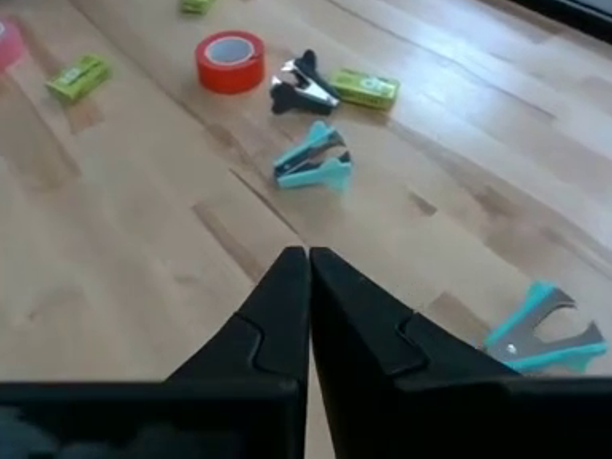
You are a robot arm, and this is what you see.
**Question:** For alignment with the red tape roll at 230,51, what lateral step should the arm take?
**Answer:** 45 mm to the left

